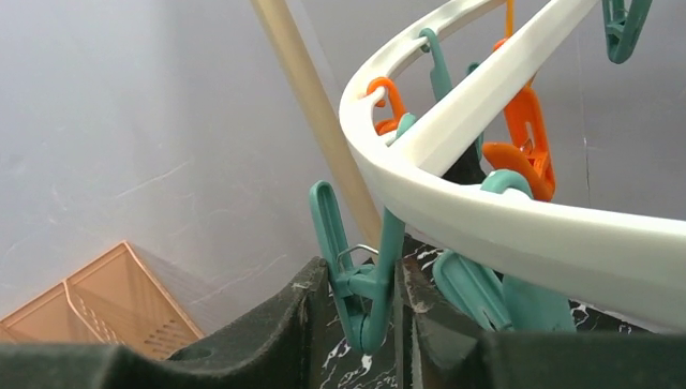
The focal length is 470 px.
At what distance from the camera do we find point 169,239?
0.667 meters

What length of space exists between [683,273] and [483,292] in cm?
5.7

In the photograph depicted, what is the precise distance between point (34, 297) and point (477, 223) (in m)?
0.647

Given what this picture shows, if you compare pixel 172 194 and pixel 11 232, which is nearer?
pixel 11 232

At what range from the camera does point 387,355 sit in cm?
64.6

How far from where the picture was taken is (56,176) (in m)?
0.584

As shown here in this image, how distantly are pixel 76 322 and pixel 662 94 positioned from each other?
698 millimetres

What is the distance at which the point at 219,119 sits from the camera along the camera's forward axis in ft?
2.210

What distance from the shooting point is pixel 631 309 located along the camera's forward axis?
84 millimetres

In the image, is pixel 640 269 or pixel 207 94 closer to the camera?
pixel 640 269

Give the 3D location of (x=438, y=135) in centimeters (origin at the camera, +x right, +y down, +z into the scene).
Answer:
(2.8, -1.7, 13.5)

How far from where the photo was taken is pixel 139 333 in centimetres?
65.4

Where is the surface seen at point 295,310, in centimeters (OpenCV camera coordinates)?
(-1.0, 2.4, 9.6)

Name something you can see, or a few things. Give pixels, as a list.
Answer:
- teal clothespin (358,272)
- ring (572,240)

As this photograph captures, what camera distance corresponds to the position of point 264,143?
0.716m

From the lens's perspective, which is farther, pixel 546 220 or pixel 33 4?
pixel 33 4

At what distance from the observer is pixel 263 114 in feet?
2.316

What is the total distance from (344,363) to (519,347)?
0.674 metres
